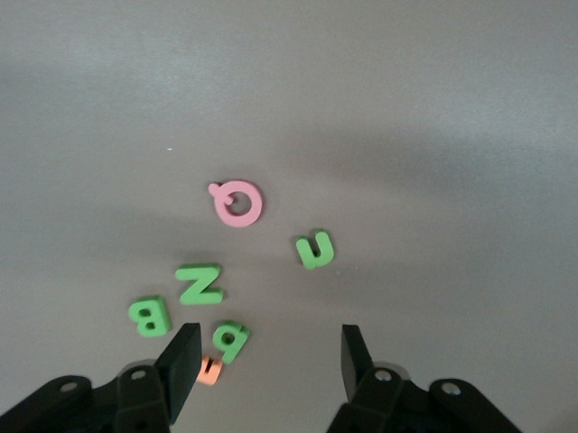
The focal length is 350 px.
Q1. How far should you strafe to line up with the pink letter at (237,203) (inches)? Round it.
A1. left by 1

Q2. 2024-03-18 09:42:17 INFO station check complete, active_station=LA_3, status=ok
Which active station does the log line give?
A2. LA_3

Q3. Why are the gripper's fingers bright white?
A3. They aren't white; they're black

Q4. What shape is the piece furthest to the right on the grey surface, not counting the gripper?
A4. Like a letter U

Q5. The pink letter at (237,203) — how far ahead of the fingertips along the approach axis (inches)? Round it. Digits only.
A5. 4

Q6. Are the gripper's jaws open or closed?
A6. The jaws are open, with a wide gap between them.

